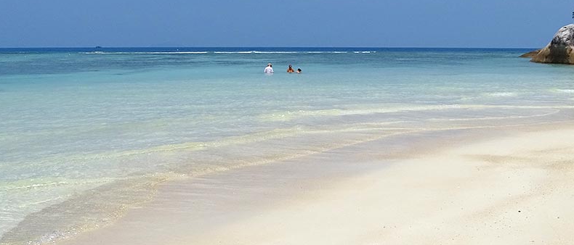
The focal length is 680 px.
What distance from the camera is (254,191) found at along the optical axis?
6811 millimetres

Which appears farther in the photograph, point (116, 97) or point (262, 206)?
point (116, 97)

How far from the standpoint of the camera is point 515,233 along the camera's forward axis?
493 cm

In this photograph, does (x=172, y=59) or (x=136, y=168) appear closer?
(x=136, y=168)

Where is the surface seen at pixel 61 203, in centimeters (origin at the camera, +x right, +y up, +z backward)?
(-211, -76, -657)

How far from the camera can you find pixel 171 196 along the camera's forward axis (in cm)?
672

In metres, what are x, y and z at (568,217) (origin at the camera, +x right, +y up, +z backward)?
(2.22, -0.76, -5.28)

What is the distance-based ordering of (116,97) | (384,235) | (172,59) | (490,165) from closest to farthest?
(384,235) → (490,165) → (116,97) → (172,59)

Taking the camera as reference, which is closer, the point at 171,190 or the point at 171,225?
the point at 171,225

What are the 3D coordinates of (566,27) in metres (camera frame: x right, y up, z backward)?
(18.62, 6.36, -44.41)

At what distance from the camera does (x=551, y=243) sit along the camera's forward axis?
466 cm

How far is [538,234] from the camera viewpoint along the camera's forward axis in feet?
16.0

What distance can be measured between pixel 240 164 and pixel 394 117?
6059mm

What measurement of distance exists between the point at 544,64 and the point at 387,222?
41.2 m

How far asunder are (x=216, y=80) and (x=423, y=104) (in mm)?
14088

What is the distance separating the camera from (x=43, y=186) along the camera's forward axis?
7.36m

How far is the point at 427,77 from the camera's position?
101 ft

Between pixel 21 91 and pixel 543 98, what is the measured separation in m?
16.4

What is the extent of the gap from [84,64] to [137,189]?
50164 mm

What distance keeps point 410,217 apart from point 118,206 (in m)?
2.68

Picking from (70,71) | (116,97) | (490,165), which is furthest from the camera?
(70,71)

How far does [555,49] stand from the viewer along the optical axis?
44.7m

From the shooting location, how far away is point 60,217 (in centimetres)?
603
